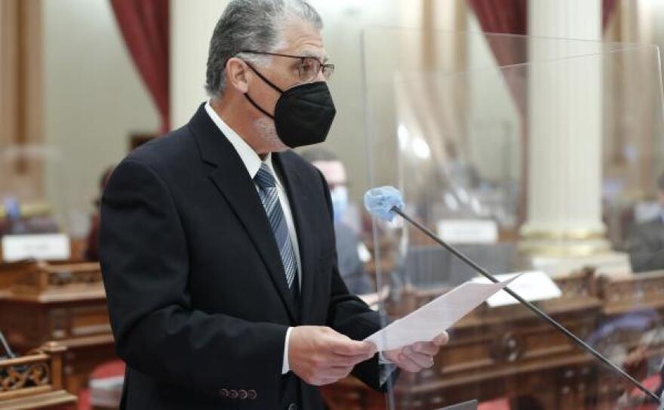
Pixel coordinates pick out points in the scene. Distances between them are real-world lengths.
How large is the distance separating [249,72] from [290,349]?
0.68 m

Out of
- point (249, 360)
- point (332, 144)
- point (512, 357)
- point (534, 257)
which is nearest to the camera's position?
point (249, 360)

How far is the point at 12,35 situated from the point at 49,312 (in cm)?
1186

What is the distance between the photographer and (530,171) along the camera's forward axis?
970 cm

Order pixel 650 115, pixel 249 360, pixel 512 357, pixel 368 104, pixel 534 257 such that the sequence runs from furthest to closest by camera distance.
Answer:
pixel 534 257, pixel 512 357, pixel 650 115, pixel 368 104, pixel 249 360

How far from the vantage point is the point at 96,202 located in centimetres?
1590

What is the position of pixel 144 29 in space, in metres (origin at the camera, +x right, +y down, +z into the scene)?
(-1.35, -1.26, 13.34)

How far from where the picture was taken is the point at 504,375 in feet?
23.2

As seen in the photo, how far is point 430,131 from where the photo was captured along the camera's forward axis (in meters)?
10.7

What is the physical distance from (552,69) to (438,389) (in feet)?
6.24

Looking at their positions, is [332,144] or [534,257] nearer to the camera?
[534,257]

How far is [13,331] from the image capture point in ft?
35.7

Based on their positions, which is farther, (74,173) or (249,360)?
(74,173)

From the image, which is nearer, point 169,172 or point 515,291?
point 169,172

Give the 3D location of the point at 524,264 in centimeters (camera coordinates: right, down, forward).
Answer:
(104, 32, 1000)

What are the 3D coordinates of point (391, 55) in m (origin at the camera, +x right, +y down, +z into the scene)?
(0.26, -0.66, 8.27)

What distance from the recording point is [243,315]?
3.49 m

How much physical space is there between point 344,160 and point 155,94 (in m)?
15.0

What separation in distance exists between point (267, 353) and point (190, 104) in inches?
273

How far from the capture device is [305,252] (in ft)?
12.2

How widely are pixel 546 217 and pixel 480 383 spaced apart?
4.42 m

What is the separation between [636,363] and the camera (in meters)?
4.96

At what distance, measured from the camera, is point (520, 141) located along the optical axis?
36.0 ft
